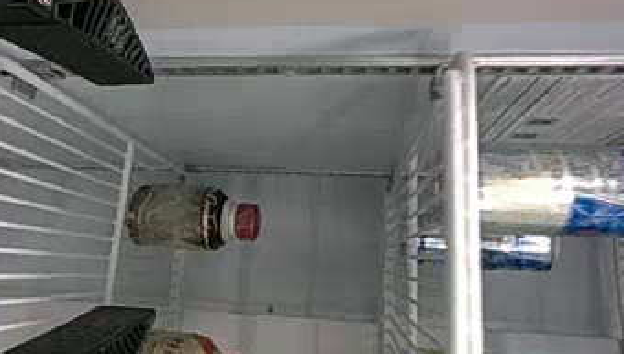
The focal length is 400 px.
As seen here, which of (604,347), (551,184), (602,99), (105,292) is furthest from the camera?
(604,347)

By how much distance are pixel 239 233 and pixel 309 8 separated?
0.804 ft

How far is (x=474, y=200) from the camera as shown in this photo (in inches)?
7.45

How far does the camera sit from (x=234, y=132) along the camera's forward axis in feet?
1.284

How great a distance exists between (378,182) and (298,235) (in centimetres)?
13.1

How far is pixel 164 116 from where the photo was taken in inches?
13.99

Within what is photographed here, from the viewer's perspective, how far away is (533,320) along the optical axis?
49.7cm

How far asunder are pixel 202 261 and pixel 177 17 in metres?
0.392

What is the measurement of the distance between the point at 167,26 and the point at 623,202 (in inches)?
10.59

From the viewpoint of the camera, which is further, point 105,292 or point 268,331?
point 268,331

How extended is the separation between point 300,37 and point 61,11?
0.444 feet

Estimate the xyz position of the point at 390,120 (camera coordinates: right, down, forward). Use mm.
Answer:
(65, -48, 341)

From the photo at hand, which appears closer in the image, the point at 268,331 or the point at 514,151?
the point at 514,151

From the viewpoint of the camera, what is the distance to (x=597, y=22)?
20.9 centimetres

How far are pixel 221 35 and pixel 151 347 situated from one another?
0.292 metres

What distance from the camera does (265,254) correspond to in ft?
1.775

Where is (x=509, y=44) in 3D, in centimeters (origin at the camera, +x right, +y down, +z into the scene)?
(11.2, -7.5, 23.1)

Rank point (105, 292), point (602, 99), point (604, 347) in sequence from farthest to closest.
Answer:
point (604, 347) > point (105, 292) > point (602, 99)

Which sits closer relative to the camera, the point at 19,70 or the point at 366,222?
the point at 19,70

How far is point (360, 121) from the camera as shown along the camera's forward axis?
1.151ft

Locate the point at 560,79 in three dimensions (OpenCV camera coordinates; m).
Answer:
(0.159, -0.062, 0.261)

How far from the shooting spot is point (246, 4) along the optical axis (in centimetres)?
20.6

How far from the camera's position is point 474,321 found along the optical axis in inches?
7.01
